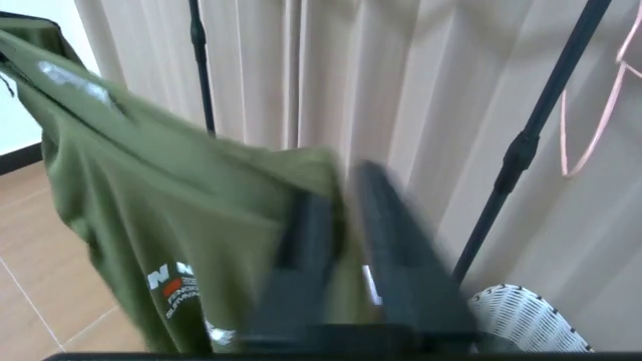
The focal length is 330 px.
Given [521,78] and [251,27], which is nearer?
[521,78]

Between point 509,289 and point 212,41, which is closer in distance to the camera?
point 509,289

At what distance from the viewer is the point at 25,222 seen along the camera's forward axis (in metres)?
1.303

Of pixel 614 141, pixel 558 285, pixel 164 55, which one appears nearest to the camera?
pixel 614 141

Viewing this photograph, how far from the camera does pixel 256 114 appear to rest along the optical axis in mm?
988

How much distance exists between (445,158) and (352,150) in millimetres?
250

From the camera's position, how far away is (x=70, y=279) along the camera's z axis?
3.668 ft

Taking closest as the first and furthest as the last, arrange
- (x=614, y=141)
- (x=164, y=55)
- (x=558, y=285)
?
(x=614, y=141) → (x=558, y=285) → (x=164, y=55)

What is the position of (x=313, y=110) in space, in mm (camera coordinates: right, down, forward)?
(-16, -187, 871)

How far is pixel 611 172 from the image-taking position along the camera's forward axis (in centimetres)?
59.3

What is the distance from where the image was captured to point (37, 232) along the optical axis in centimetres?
126.6

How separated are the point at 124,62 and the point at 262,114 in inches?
26.97

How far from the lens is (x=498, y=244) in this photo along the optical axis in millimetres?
798

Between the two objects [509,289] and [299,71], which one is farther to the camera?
[299,71]

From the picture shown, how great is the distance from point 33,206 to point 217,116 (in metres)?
0.968

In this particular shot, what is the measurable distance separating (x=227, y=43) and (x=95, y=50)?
742 mm

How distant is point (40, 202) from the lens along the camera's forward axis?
138.8 centimetres

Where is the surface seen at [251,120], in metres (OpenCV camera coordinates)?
(-0.212, -0.188, 1.018)

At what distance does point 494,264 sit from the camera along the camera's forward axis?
32.33 inches

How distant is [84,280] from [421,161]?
3.855ft

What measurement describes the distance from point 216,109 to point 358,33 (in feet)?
1.870

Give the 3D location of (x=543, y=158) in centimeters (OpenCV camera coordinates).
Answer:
(44.1, -4.4, 63.9)

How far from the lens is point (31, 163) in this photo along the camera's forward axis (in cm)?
157.6
